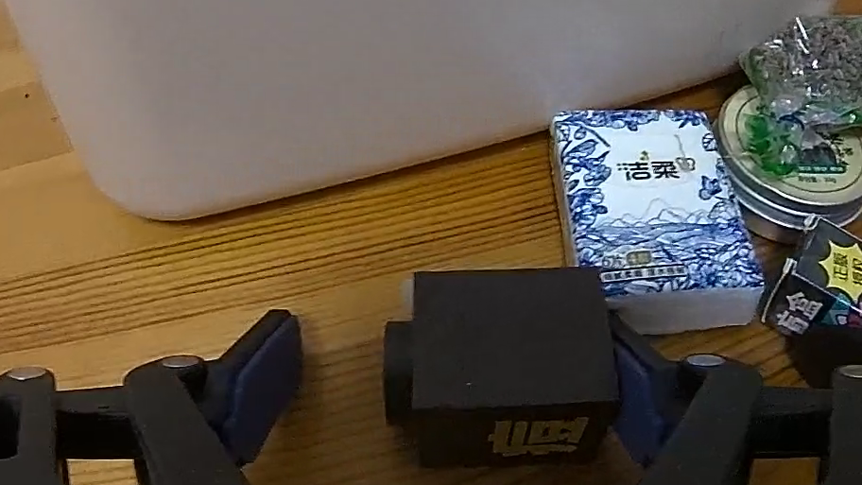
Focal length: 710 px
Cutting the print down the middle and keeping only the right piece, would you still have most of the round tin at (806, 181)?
yes

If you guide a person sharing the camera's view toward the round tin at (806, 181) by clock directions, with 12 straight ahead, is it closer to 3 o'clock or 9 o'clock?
3 o'clock

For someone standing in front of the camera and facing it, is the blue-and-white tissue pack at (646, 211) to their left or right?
left

